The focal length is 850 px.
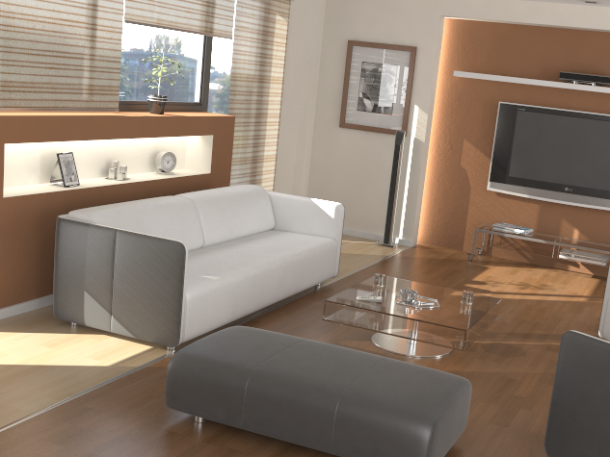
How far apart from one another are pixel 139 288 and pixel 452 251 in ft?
14.7

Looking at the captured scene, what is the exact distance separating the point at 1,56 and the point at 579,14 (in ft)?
16.7

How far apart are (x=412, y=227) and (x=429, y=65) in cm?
162

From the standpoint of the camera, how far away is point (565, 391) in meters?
3.72

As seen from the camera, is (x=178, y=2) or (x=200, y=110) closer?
(x=178, y=2)

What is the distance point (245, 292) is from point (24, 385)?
1561mm

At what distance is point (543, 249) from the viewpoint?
8.25 meters

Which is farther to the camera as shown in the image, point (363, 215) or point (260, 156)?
point (363, 215)

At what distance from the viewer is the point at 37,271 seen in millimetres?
5485

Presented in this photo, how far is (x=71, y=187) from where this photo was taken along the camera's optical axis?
5746 millimetres

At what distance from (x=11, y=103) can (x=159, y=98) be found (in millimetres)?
1494

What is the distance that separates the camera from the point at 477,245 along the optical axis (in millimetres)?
8655

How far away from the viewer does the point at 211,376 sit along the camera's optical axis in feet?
12.6

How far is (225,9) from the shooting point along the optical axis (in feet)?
23.2

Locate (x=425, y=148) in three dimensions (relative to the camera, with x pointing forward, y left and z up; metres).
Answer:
(8.57, -1.22, 0.81)

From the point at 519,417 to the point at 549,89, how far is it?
460 centimetres

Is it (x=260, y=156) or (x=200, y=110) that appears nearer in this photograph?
(x=200, y=110)

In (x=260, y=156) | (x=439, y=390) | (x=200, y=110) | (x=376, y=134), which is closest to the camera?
(x=439, y=390)

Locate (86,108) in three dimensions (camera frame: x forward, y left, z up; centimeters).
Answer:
(577, 143, 79)

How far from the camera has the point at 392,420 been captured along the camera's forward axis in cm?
349

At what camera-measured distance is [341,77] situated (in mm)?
8809

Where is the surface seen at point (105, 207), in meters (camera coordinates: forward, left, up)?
(5.29, 1.20, 0.13)

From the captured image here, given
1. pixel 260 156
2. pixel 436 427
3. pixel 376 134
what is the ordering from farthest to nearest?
pixel 376 134 → pixel 260 156 → pixel 436 427
